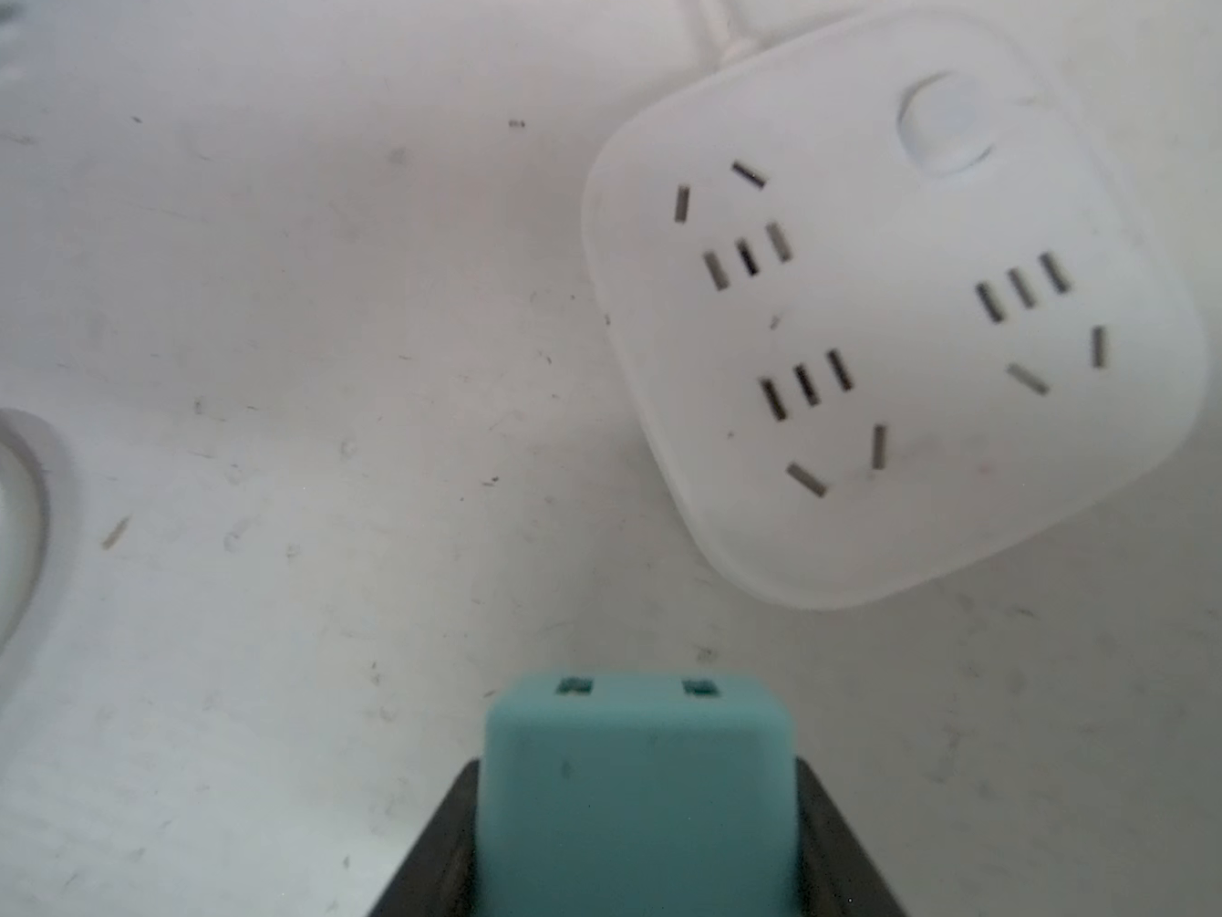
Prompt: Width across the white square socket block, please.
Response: For the white square socket block, the width is 9.7 centimeters.

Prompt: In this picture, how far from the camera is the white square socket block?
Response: The distance between the lens and the white square socket block is 10.9 centimeters.

